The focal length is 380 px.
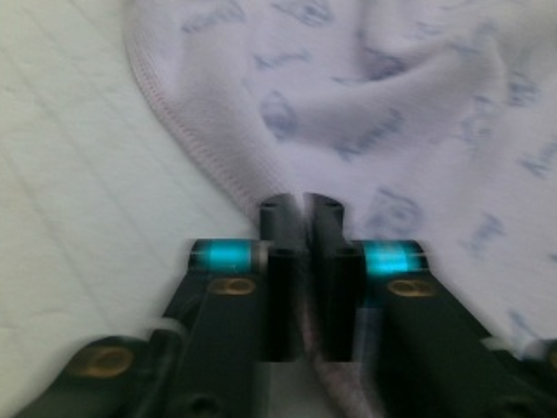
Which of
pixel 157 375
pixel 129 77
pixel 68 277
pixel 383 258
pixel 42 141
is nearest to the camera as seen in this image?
pixel 157 375

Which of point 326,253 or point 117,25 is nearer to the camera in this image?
point 326,253

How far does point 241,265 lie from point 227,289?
1.0cm

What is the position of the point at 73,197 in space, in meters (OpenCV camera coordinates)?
(-0.065, -0.004, 0.117)

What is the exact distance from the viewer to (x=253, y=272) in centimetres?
7.7

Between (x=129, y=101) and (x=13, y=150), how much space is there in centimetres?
4.4

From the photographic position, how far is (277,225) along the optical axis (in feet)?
0.293

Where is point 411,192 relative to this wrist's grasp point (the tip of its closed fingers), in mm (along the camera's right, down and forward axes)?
(39, -13, 11)

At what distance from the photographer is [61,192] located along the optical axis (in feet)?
0.386

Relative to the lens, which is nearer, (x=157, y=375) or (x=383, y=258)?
(x=157, y=375)

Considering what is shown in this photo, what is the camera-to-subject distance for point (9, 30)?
0.527 feet

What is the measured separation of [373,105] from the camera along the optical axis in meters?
0.149

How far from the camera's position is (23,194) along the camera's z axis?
0.116 meters

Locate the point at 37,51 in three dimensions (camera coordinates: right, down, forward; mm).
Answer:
(-102, -67, 155)

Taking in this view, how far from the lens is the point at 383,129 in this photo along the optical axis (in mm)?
145

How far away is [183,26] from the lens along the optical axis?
0.164 m

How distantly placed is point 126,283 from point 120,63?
0.327 ft

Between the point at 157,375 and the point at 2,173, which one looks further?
the point at 2,173

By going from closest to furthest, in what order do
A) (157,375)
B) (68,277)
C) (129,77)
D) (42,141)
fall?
1. (157,375)
2. (68,277)
3. (42,141)
4. (129,77)

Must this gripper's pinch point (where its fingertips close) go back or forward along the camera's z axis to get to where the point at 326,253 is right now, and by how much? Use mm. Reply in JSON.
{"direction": "back", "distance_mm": 32}

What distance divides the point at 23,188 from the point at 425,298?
4.74 inches

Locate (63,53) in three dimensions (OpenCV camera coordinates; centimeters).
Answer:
(-9.1, -6.6, 15.5)

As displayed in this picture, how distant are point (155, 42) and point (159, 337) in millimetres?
140

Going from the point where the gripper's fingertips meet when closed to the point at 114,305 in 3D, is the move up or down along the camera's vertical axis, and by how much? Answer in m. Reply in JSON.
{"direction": "down", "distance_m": 0.019}

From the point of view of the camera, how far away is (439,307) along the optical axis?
2.65 inches

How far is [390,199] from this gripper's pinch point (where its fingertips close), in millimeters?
34
